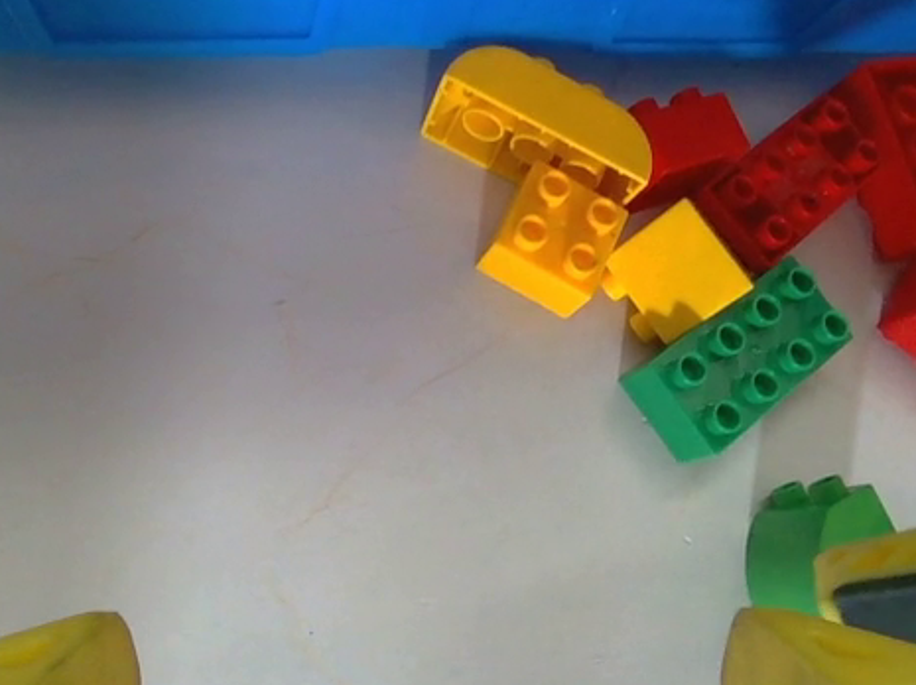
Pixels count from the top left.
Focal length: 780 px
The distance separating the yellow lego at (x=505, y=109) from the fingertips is 16.5 cm.
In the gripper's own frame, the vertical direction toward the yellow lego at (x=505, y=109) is up.
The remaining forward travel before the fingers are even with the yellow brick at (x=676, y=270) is 14.0 cm.
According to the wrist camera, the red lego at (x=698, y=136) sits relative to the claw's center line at 3.5 cm up.
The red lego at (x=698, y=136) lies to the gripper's right.
